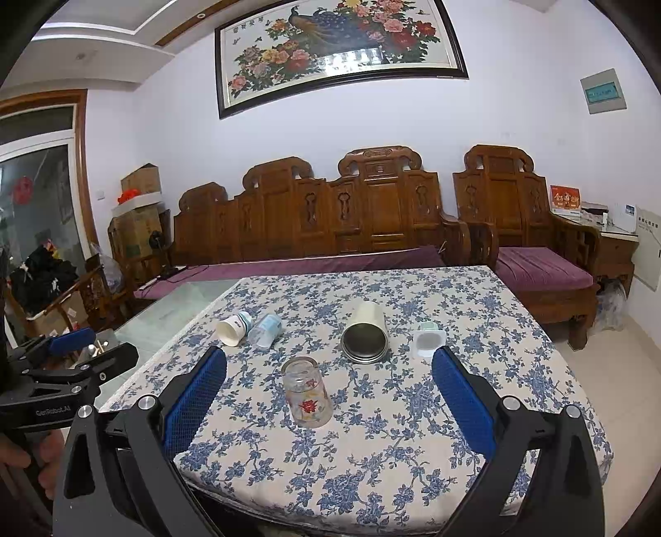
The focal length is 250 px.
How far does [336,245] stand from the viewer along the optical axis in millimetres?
1589

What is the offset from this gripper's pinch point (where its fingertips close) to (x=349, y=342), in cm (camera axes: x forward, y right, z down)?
(35.7, 3.9, 8.8)

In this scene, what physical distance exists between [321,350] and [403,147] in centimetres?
136.0

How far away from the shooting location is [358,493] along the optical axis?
0.754 feet

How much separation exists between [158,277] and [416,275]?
1.828m

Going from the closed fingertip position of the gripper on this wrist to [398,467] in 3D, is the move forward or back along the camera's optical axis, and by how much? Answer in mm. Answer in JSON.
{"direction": "forward", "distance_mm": 129}

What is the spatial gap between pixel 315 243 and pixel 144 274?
4.537 feet

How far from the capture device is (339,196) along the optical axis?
5.082ft

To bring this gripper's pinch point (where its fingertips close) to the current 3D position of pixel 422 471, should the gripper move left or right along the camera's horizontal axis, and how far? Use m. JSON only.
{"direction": "right", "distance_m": 0.121}

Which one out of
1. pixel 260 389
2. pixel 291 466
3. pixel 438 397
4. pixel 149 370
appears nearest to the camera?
pixel 291 466

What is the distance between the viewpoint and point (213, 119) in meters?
1.586

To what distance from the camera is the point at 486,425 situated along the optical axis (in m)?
0.061

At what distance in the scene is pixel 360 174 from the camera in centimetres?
149.1

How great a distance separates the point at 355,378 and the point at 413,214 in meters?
1.242

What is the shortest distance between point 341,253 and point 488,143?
4.038 feet

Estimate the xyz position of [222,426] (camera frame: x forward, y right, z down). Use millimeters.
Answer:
(352, -180, 250)

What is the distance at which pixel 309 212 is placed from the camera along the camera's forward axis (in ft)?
5.291

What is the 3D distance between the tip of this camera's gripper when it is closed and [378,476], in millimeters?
259

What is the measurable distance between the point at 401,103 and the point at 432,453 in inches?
68.03

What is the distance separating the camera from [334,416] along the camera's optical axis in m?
0.363

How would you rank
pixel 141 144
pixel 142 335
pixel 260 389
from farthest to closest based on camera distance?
pixel 141 144
pixel 142 335
pixel 260 389

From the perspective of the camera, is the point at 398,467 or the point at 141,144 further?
the point at 141,144

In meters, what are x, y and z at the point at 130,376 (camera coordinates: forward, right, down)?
(0.475, -0.517, 0.254)

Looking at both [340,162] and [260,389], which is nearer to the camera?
[260,389]

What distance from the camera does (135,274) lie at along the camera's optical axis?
1.595 metres

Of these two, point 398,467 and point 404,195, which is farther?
point 404,195

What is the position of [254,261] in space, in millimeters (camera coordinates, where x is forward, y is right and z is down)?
(1693, -509, -115)
